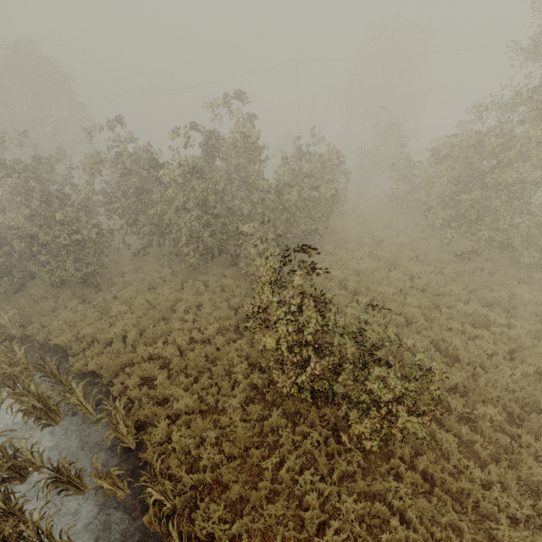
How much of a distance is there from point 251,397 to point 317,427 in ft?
6.90

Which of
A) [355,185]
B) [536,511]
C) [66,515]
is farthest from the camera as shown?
[355,185]

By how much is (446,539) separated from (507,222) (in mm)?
10443

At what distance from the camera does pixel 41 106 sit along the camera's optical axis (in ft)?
81.0

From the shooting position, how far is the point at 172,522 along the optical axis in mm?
5609

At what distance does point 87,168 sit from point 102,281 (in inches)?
217

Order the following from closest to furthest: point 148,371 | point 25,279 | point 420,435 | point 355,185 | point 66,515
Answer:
point 420,435, point 66,515, point 148,371, point 25,279, point 355,185

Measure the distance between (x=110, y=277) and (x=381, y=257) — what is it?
14125 mm

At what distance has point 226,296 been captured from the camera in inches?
472

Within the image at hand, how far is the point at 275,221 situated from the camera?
13.8 metres

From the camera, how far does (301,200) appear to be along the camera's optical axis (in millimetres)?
14047

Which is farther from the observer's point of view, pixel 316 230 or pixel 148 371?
pixel 316 230

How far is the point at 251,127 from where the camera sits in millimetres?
11930

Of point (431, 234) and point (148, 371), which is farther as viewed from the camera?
point (431, 234)

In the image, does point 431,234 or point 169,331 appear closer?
point 169,331

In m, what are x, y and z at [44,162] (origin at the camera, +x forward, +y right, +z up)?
(13.79, -11.53, 5.54)

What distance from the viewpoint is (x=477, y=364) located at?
7746mm

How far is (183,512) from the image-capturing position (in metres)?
5.73

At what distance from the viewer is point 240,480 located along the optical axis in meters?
5.79

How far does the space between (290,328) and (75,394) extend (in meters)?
6.55
